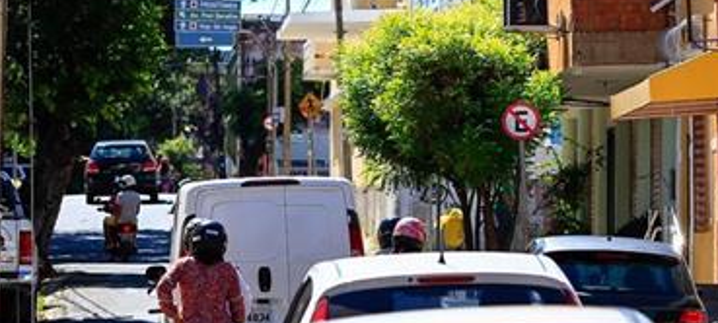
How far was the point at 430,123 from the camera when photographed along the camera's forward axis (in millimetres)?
37701

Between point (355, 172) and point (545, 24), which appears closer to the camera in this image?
point (545, 24)

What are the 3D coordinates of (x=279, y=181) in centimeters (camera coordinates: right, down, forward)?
(-73, 19, 2101)

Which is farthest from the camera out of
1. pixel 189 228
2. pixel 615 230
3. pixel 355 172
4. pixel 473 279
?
pixel 355 172

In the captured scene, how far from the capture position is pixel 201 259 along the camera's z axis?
15300 millimetres

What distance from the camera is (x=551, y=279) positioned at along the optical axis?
1153cm

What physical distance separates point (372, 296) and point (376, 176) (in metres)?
28.8

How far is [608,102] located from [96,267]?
11625 mm

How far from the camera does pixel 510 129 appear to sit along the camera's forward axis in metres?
31.4

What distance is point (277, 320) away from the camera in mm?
21152

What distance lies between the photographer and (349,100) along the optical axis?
4094 cm

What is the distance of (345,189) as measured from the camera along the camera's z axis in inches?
835

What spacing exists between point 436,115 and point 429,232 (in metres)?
14.2

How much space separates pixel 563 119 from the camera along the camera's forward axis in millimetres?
47343

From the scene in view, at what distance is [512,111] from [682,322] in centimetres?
1353

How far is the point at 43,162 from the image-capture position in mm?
43472

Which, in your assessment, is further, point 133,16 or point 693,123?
point 133,16

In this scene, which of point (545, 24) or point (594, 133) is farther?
point (594, 133)

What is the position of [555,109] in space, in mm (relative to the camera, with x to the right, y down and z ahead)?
(3307, -868, 38372)

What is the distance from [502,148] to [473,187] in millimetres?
1100

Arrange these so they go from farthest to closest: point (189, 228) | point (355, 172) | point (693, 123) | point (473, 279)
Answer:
point (355, 172), point (693, 123), point (189, 228), point (473, 279)

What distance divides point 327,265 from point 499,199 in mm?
27952

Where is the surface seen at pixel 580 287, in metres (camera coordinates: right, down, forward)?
(1.82, 1.03, 18.69)
